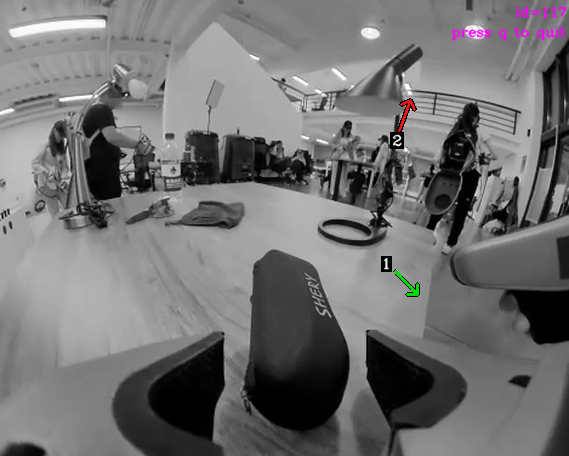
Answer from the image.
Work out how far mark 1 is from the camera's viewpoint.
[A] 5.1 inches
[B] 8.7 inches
[B] 8.7 inches
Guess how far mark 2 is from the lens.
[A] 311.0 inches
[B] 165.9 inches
[B] 165.9 inches
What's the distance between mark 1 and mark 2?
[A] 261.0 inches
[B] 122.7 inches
[A] 261.0 inches
